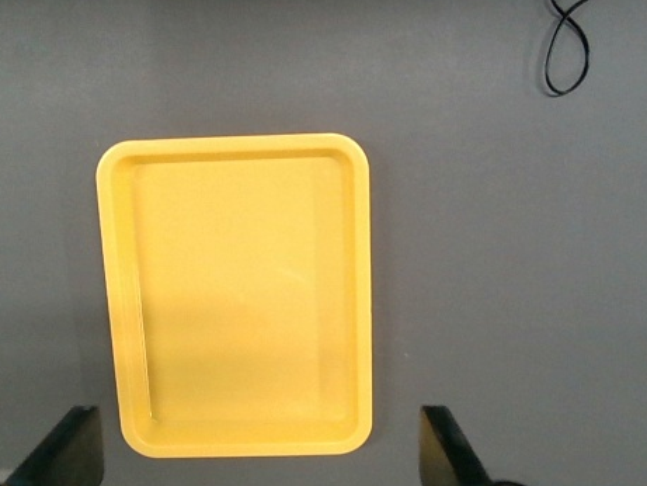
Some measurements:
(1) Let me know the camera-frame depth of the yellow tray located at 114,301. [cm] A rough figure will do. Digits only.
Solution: 54
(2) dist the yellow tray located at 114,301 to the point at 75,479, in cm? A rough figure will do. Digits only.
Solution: 43
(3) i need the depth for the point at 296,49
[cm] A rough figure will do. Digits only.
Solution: 53
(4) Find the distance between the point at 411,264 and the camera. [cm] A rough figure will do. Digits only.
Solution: 57
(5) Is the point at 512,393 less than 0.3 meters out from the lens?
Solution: no
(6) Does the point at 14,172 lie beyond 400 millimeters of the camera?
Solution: yes
